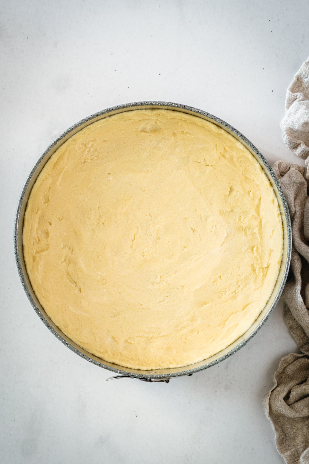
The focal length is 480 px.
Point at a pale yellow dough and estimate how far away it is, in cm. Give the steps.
Pixel: (152, 239)
Opposite edges: (50, 159), (256, 317)
Span in pixels = √((256 − 50)² + (317 − 159)²) = 260 px
Real span ≈ 25.6 cm
Distance from the camera = focal length × real span ÷ span in pixels = 480 × 25.6 ÷ 260 = 47.3 cm
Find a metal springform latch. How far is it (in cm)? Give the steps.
Pixel: (142, 379)
Opposite edges: (107, 378), (190, 375)
Span in pixels = √((190 − 107)² + (378 − 375)²) = 83 px
Real span ≈ 8.2 cm
Distance from the camera = focal length × real span ÷ span in pixels = 480 × 8.2 ÷ 83 = 47.4 cm
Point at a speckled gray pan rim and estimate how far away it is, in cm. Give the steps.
Pixel: (81, 350)
Opposite edges: (55, 141), (248, 340)
Span in pixels = √((248 − 55)² + (340 − 141)²) = 277 px
Real span ≈ 24.8 cm
Distance from the camera = focal length × real span ÷ span in pixels = 480 × 24.8 ÷ 277 = 43.0 cm
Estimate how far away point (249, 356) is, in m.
0.491
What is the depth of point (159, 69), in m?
0.500
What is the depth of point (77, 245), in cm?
47.6
